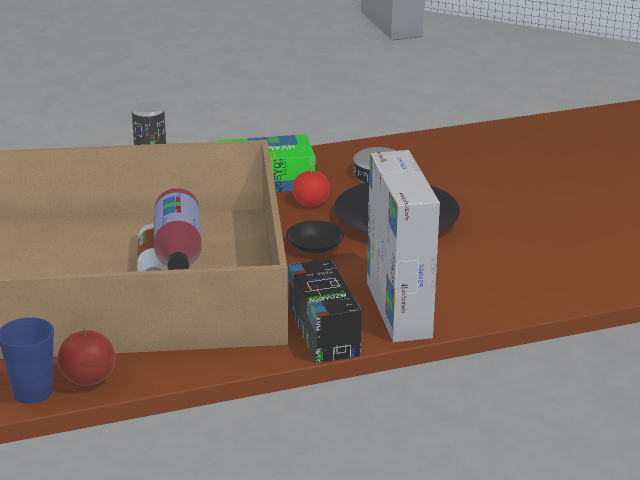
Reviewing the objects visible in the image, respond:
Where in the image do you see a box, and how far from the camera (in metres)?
(324, 310), 1.830 metres

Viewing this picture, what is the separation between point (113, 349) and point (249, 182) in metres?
0.49

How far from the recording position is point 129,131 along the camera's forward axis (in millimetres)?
4042

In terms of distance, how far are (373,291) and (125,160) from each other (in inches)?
18.08

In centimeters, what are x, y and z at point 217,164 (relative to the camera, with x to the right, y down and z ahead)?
(-16.0, -11.8, 218.4)

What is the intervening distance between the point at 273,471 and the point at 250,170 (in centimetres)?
73.6

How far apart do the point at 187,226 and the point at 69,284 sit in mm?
219

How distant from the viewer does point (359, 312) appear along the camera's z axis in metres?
1.83

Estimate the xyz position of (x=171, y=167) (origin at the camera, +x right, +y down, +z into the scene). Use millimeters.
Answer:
(-232, -113, 2179)

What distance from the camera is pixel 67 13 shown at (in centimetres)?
490.8

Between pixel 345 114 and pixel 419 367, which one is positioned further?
pixel 345 114

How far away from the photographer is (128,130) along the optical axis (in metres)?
4.05

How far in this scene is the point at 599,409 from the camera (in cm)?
286.0

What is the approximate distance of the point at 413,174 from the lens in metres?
1.88

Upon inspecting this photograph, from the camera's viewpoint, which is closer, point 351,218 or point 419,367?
point 351,218

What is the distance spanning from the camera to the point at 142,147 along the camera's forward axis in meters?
2.16

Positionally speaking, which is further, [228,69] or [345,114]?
[228,69]

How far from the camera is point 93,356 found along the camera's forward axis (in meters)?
1.77
